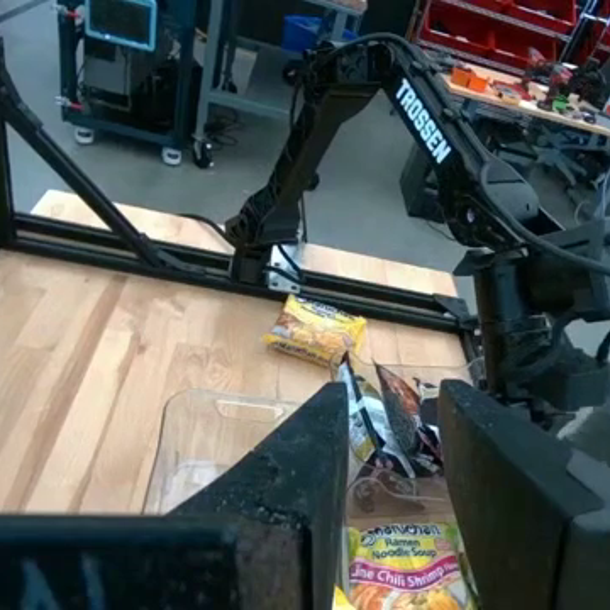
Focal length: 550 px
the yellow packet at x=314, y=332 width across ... 12.1cm
